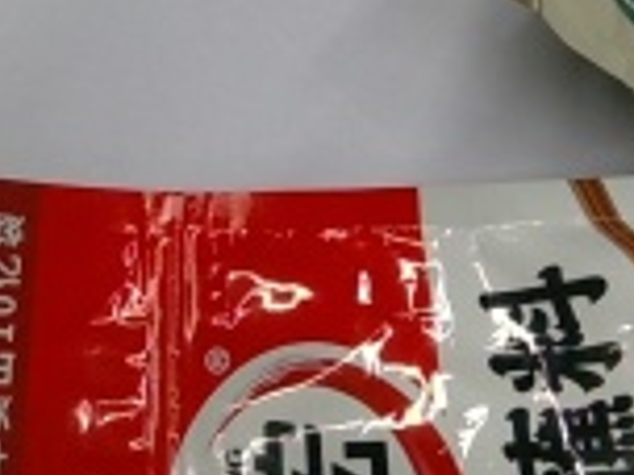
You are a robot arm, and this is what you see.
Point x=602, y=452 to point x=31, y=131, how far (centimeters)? Close to 15.7cm.
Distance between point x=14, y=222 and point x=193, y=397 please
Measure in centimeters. 5.5cm
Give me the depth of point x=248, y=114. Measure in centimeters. Around 23.8cm.
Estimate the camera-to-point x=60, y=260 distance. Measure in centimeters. Roughly 19.8cm from the viewpoint.
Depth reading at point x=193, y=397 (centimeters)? Estimated at 19.6cm.
